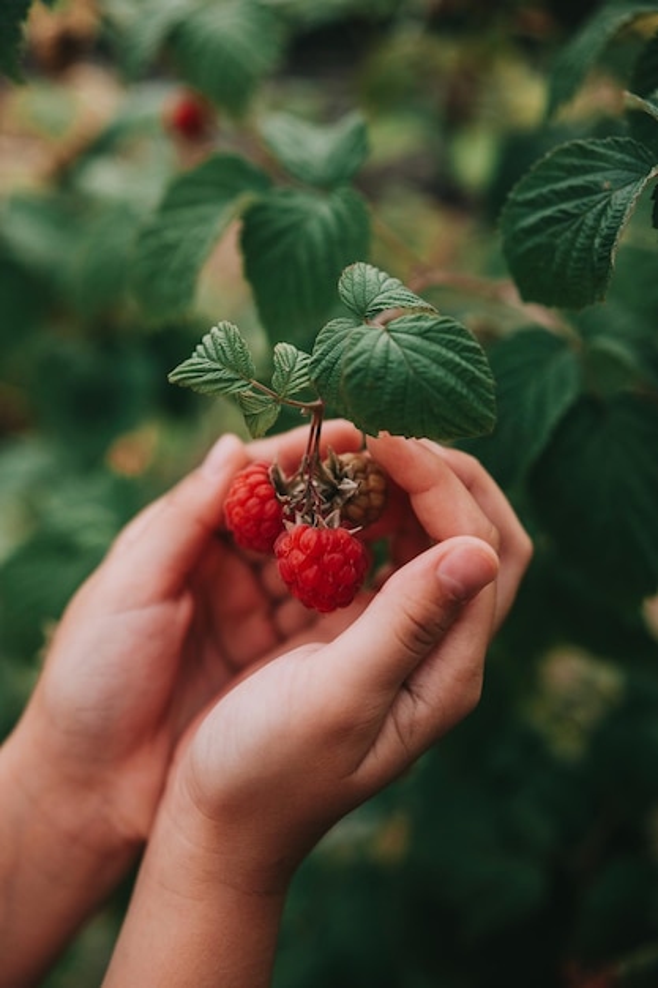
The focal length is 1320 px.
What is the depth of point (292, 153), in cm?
44.3
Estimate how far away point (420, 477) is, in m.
0.344
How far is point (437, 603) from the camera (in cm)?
32.0
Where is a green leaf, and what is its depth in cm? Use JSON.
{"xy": [406, 376], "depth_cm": 29.6}
